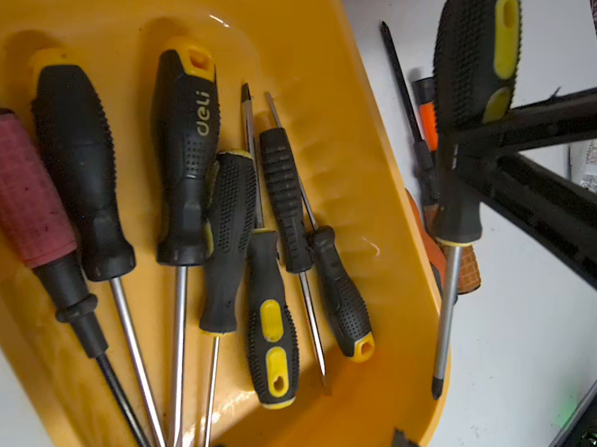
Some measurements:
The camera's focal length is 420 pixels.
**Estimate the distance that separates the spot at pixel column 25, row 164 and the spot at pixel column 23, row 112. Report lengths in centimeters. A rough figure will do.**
3 centimeters or so.

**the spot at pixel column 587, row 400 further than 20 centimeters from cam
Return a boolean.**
true

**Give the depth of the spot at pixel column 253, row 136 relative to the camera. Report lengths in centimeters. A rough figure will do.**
The depth is 23 centimeters.

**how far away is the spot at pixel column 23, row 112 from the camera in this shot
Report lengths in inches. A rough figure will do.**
It's about 7 inches away.

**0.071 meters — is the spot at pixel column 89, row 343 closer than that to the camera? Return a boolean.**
false

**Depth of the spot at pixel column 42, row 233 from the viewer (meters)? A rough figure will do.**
The spot at pixel column 42, row 233 sits about 0.16 meters away.

